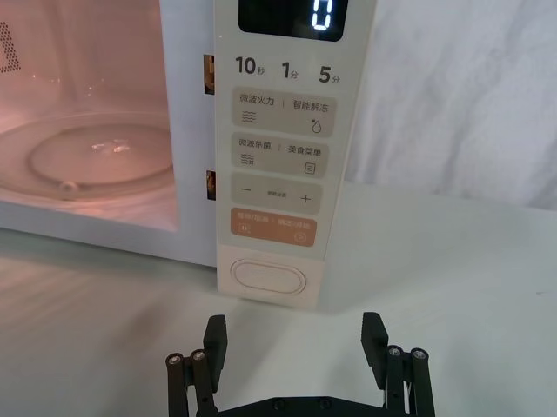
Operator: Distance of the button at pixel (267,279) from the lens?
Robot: approximately 263 mm
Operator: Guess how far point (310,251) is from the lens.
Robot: approximately 242 mm
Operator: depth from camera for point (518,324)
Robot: approximately 299 mm
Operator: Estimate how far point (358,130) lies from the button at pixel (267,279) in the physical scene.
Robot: approximately 357 mm
